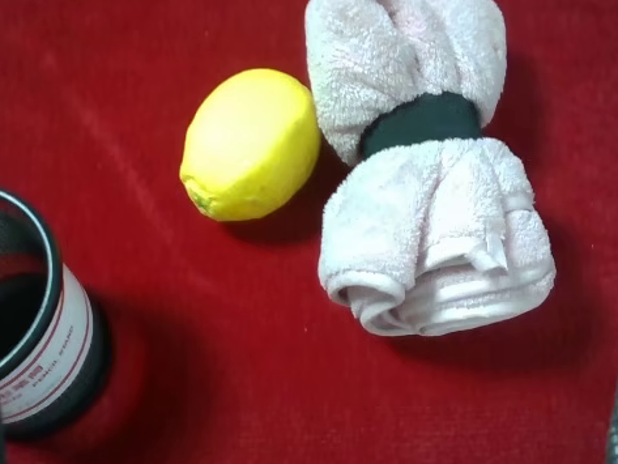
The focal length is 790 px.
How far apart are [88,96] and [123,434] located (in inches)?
7.44

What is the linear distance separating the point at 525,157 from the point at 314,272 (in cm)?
12.9

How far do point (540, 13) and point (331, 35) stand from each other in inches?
6.52

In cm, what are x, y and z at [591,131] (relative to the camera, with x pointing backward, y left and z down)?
(-43.1, -15.0, -5.4)

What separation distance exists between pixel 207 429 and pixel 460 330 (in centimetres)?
12.5

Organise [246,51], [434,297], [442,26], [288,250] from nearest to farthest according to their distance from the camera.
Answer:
[434,297]
[442,26]
[288,250]
[246,51]

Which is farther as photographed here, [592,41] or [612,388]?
[592,41]

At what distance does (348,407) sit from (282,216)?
0.337ft

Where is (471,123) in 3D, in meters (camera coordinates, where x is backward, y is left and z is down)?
(-0.361, -0.073, -0.049)

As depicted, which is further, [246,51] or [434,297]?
[246,51]

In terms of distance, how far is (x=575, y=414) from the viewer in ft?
1.218

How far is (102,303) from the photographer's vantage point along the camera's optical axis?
0.393 metres

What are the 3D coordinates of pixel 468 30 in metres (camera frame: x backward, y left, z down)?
(-0.377, -0.075, -0.095)

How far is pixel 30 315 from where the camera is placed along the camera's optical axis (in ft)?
1.250

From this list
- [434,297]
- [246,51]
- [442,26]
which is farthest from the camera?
[246,51]

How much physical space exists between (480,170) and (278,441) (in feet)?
0.499

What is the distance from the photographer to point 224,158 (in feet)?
1.207

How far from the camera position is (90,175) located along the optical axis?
1.386 feet

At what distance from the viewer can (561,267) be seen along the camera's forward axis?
400 millimetres

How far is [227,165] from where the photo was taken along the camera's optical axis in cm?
36.7

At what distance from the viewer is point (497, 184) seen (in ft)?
1.087

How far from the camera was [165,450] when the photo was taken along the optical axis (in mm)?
366

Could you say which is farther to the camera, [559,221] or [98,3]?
[98,3]
